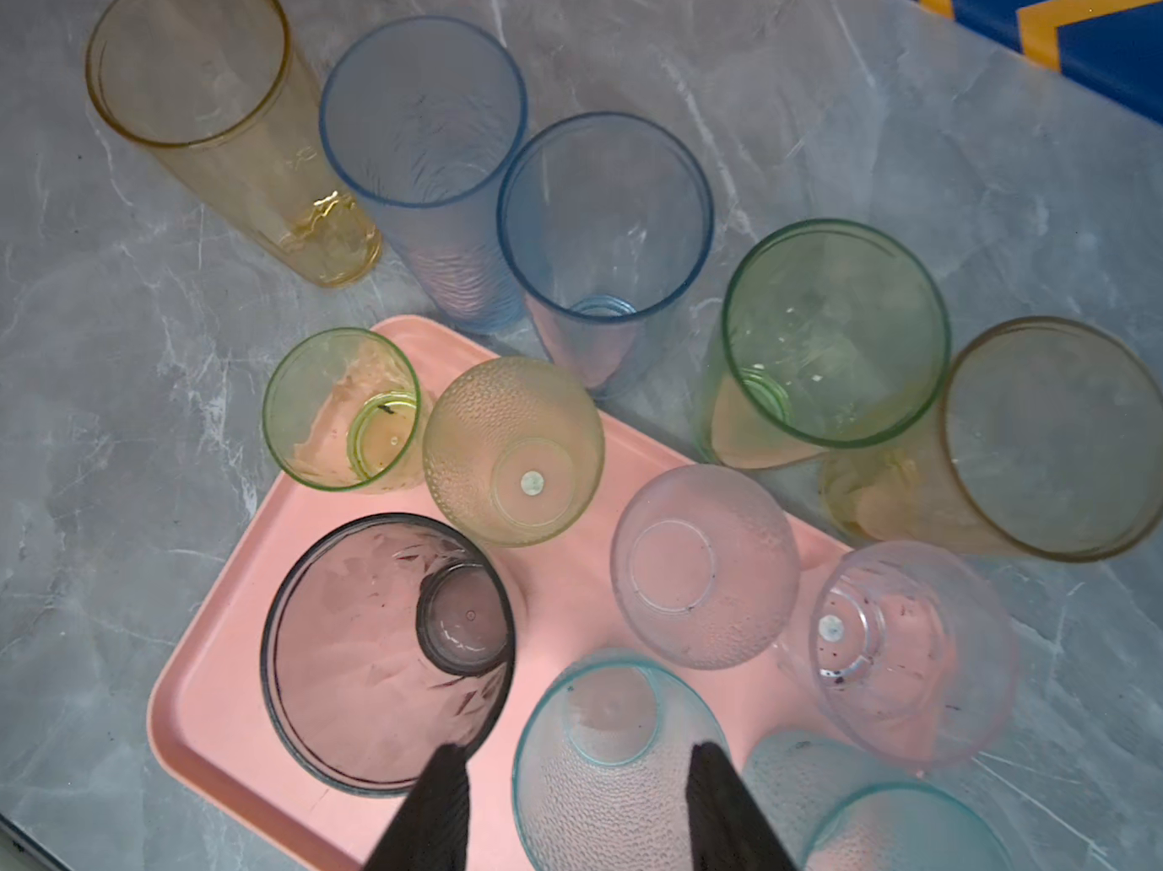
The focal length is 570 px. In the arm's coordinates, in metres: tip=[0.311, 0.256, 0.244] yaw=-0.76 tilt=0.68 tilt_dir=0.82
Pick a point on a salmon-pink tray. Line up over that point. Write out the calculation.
Salmon-pink tray: at (209, 730)
Where the gripper would land: (595, 676)
Offset right in the image ≈ -0.213 m
Offset up in the image ≈ -0.043 m
Image right, in the arm's axes = (cos(yaw), sin(yaw)) = (cos(-0.76), sin(-0.76)) = (0.725, -0.689)
Image up, in the arm's axes = (-sin(yaw), cos(yaw)) = (0.689, 0.725)
Move = offset right * image right + offset up * image up = -0.213 * (0.725, -0.689) + (-0.043) * (0.689, 0.725) = (-0.184, 0.116) m
New position = tip + move = (0.311, 0.256) + (-0.184, 0.116) = (0.127, 0.372) m
Length of the move = sqrt((-0.184)^2 + 0.116^2) = 0.218 m
Lined up to begin with (within 0.02 m)? 0.218 >= 0.02, so no
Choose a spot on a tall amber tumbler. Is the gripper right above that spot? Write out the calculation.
Tall amber tumbler: at (204, 88)
Where the gripper would land: (595, 676)
Offset right in the image ≈ -0.190 m
Offset up in the image ≈ 0.250 m
Image right, in the arm's axes = (cos(yaw), sin(yaw)) = (cos(-0.76), sin(-0.76)) = (0.725, -0.689)
Image up, in the arm's axes = (-sin(yaw), cos(yaw)) = (0.689, 0.725)
Move = offset right * image right + offset up * image up = -0.190 * (0.725, -0.689) + 0.250 * (0.689, 0.725) = (0.035, 0.312) m
New position = tip + move = (0.311, 0.256) + (0.035, 0.312) = (0.346, 0.568) m
Length of the move = sqrt(0.035^2 + 0.312^2) = 0.314 m
Lined up (within 0.02 m)? 0.314 >= 0.02, so no
